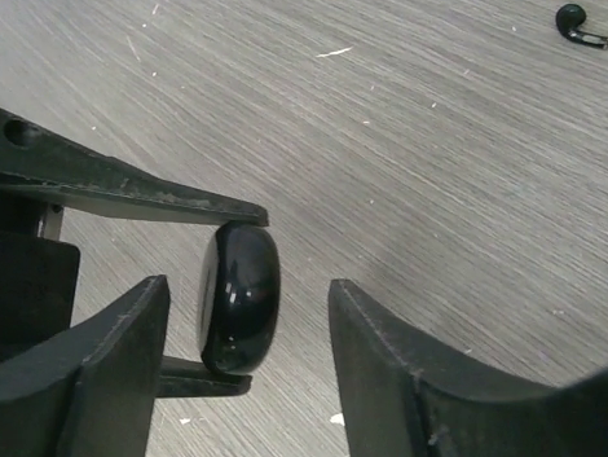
| point (586, 89) distance from lens (millimeters) | 290 |
| closer to viewer point (122, 372) vs point (154, 9) | point (122, 372) |
| depth reading for point (135, 67) (millimeters) | 428 |
